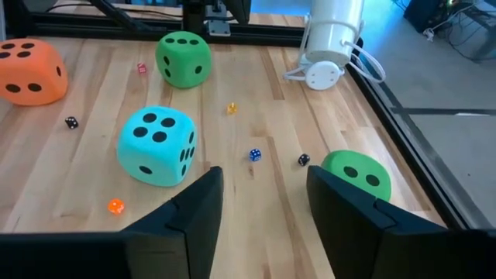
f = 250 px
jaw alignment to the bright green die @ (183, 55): 0.12 meters left, 0.04 meters up
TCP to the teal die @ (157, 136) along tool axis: 0.19 meters
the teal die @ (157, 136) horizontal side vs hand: left
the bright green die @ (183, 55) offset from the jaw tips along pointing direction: 0.37 meters
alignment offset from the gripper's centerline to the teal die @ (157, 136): 0.12 meters left, 0.05 meters down
